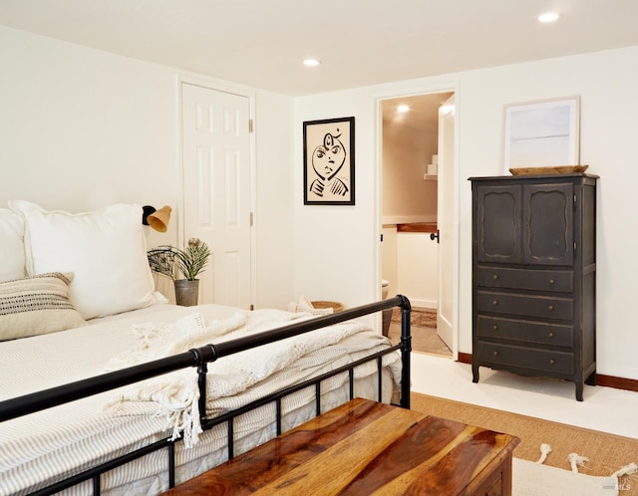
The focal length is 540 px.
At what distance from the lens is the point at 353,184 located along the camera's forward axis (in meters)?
4.75

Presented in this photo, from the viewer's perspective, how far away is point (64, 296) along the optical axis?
235cm

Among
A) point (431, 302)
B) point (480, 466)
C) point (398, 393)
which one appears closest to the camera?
point (480, 466)

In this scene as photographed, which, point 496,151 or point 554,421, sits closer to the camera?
point 554,421

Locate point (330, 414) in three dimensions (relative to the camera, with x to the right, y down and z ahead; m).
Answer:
(0.04, 0.56, 1.82)

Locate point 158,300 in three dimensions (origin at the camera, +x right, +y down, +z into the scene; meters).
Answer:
(-0.88, 0.29, 2.96)

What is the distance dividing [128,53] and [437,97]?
286 cm

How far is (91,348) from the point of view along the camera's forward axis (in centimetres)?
190

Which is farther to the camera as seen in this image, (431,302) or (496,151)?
(431,302)

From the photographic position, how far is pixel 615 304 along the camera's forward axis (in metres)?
3.65

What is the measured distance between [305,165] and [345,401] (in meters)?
3.28

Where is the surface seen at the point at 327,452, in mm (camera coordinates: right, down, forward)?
(24, 578, 1530)

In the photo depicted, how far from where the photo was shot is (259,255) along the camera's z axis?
4.71 m

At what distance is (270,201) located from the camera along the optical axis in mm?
4816

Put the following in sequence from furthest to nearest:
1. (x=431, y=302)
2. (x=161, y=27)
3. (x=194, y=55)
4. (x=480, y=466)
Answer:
(x=431, y=302)
(x=194, y=55)
(x=161, y=27)
(x=480, y=466)

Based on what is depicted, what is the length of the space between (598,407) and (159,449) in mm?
2911

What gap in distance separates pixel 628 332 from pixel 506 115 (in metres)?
1.72

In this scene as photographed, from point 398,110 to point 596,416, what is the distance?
12.2ft

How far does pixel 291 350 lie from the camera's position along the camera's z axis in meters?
1.75

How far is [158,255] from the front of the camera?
3.68m

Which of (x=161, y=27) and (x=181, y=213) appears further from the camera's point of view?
(x=181, y=213)

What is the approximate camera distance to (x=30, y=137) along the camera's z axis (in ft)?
10.2

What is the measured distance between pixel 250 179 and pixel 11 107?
1948 mm
